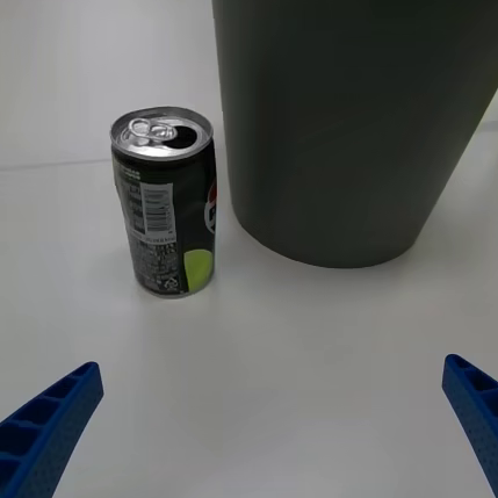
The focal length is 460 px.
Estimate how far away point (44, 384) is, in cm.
23.9
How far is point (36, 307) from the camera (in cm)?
27.3
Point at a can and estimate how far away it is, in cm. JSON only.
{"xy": [165, 175], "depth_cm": 22.4}
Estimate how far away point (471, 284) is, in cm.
32.2
